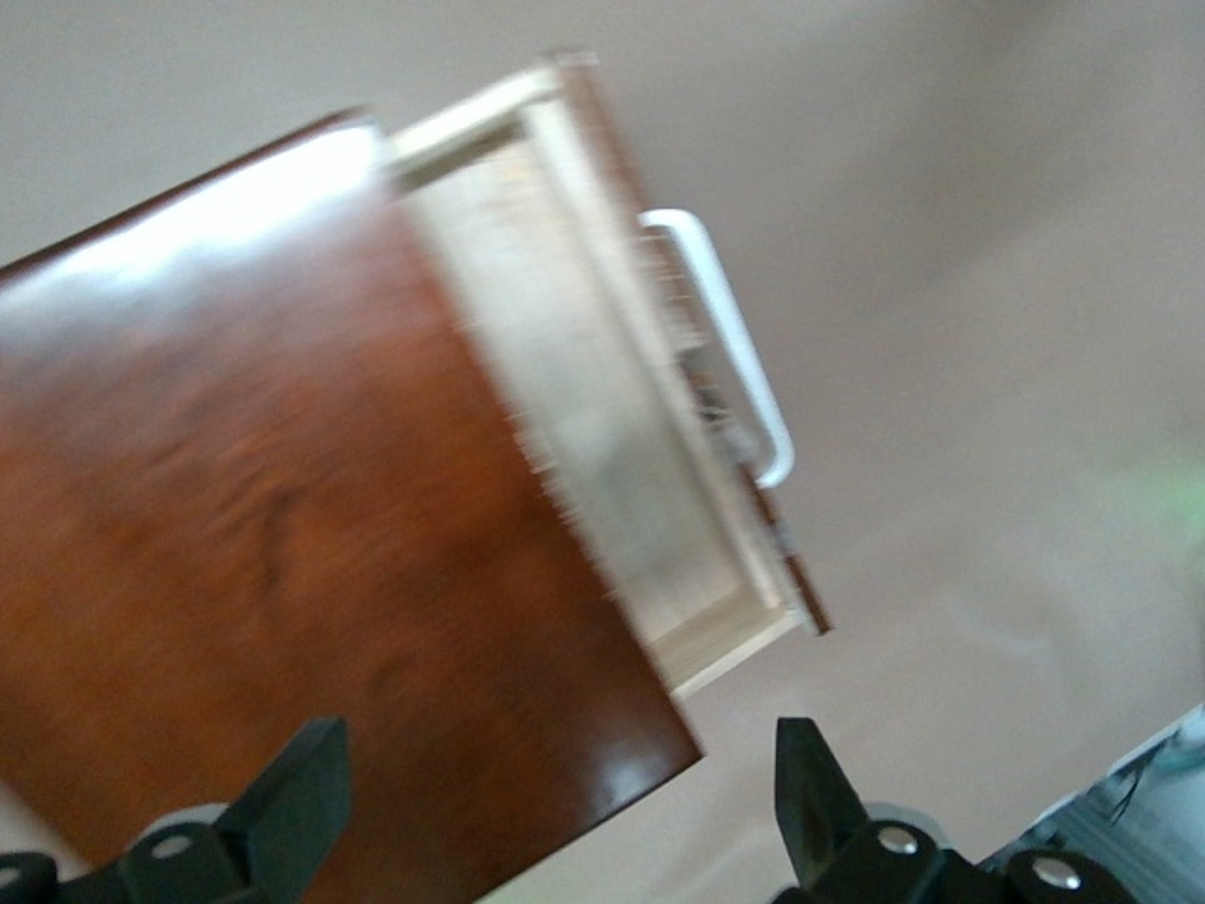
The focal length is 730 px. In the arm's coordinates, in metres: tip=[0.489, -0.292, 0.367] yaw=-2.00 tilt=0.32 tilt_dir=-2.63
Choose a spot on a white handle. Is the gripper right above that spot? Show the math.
White handle: at (722, 302)
Where the gripper would land: (486, 503)
Error right in the image ≈ 0.202 m
Error up in the image ≈ 0.068 m
Image right, in the arm's axes = (cos(yaw), sin(yaw)) = (cos(-2.00), sin(-2.00)) = (-0.416, -0.909)
Image up, in the arm's axes = (-sin(yaw), cos(yaw)) = (0.909, -0.416)
Move = error right × image right + error up × image up = 0.202 × (-0.416, -0.909) + 0.068 × (0.909, -0.416) = (-0.022, -0.212) m
Target = tip + move = (0.489, -0.292) + (-0.022, -0.212) = (0.467, -0.504) m
Length of the move = √((-0.022)² + (-0.212)²) = 0.213 m
Lined up (within 0.02 m)? 0.213 ≥ 0.02, so no
